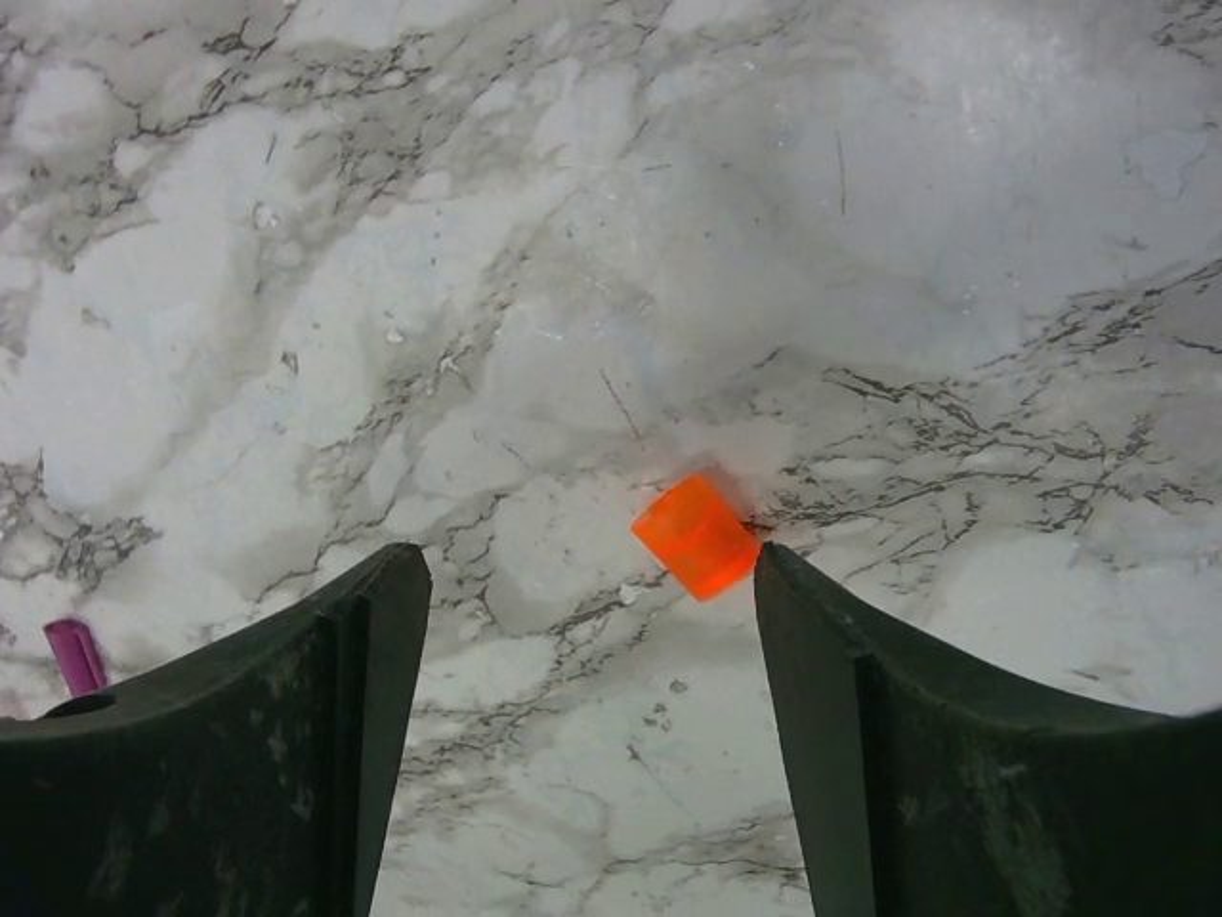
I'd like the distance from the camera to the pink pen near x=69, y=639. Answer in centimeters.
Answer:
31.6 centimeters
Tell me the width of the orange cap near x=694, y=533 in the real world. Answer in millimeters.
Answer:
33 millimeters
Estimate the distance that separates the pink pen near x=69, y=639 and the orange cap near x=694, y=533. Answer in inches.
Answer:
11.1 inches
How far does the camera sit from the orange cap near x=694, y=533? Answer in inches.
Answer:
8.3 inches
